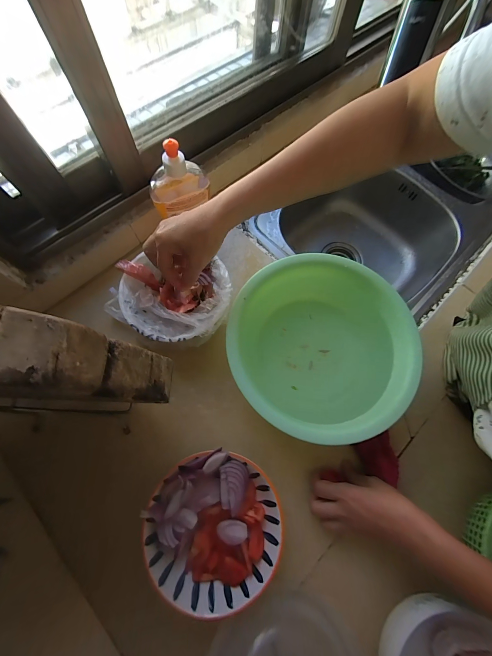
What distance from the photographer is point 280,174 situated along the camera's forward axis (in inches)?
10.87

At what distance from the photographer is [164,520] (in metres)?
0.319

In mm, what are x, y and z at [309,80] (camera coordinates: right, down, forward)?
(139, -540, 556)

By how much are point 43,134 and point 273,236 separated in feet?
1.973

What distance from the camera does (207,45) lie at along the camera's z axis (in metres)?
0.714

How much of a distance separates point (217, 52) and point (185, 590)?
1.180m

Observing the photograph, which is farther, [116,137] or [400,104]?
[116,137]

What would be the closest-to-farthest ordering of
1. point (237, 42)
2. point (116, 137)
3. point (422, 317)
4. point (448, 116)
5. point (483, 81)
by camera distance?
point (483, 81)
point (448, 116)
point (116, 137)
point (422, 317)
point (237, 42)

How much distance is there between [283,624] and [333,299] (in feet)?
1.461

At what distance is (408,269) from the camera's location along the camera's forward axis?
2.235ft

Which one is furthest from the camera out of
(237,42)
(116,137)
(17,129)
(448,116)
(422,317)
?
(237,42)

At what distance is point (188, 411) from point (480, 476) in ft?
1.508

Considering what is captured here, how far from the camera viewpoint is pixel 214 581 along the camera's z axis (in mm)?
329

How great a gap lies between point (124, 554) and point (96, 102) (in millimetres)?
629

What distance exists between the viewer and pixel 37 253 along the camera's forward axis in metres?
0.409

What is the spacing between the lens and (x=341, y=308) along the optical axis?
44.2 cm

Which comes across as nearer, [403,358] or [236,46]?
[403,358]

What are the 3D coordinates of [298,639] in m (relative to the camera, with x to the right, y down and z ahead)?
(0.064, 0.376, 0.308)

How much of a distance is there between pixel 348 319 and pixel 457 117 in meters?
0.276

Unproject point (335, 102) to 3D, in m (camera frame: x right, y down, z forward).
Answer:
(0.210, -0.529, 0.598)

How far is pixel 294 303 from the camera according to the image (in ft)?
1.462

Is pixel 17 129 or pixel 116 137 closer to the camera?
pixel 17 129

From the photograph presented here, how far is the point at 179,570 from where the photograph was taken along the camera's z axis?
327 mm
